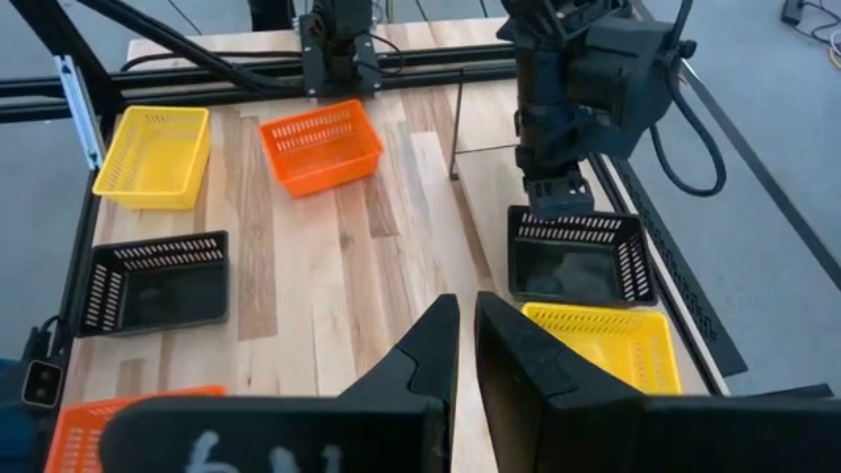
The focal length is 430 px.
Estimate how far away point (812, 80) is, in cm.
225.6
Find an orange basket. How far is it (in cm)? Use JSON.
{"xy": [322, 145], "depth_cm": 67.2}
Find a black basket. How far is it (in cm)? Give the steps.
Location: (159, 277)
Edges: (146, 241), (157, 328)
Apparent size = sqrt((157 - 146)^2 + (328 - 241)^2) = 88 px
Real size ≈ 10.9 cm
Distance from the camera = focal length * real size / apparent size = 430 * 10.9 / 88 = 53.3 cm
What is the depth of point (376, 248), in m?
0.588
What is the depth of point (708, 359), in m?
0.530
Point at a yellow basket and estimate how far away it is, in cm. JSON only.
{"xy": [150, 176], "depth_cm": 61.7}
